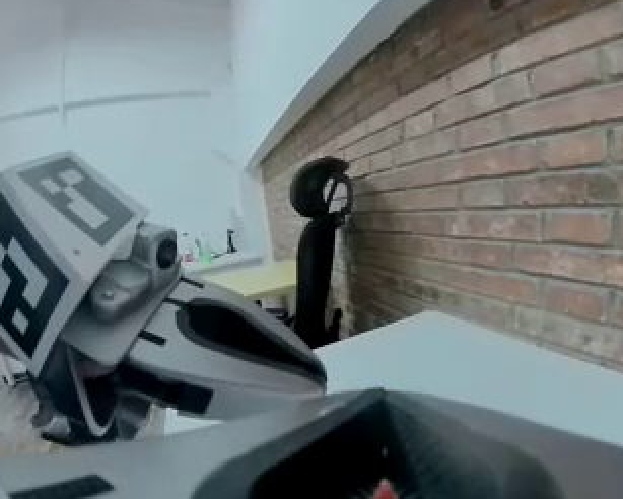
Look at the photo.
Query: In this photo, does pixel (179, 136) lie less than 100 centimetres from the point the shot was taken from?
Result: No.
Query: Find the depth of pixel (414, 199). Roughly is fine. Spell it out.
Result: Sixty-nine centimetres.
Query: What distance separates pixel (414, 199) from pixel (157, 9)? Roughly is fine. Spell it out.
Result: Two hundred seventy-one centimetres.
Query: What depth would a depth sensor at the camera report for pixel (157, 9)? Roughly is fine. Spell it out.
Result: Two hundred seven centimetres.
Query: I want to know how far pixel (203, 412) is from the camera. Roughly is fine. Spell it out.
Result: Fourteen centimetres.
